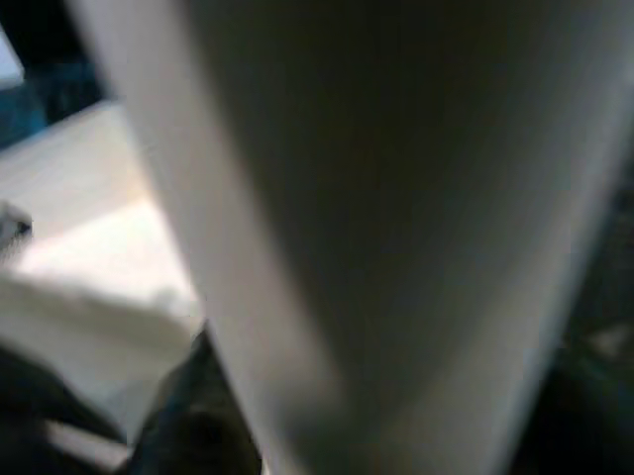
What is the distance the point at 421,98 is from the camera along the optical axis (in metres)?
0.041

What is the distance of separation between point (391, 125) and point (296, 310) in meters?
0.028

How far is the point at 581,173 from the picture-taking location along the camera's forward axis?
0.167ft

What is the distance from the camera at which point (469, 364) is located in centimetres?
6.1

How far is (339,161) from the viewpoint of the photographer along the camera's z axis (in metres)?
0.044

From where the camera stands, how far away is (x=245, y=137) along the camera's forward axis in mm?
46

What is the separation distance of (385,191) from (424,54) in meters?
0.015

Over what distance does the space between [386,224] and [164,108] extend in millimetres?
30

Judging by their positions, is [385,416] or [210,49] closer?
[210,49]

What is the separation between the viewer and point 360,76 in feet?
0.133

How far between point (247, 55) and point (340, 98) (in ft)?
0.034

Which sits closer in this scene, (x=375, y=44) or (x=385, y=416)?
(x=375, y=44)

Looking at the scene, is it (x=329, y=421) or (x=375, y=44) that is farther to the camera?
(x=329, y=421)

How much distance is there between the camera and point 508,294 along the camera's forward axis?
0.055m

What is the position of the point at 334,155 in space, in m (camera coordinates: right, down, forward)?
(0.002, -0.008, 0.044)

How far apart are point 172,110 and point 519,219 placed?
0.045m

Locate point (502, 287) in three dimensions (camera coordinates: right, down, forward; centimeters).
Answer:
(2.5, 0.8, 5.4)

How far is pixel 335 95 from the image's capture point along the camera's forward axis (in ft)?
0.136

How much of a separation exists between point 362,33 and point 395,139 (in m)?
0.011

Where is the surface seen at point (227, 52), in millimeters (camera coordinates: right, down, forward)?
(-9, -18, 40)

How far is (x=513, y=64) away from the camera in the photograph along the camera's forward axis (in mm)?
41
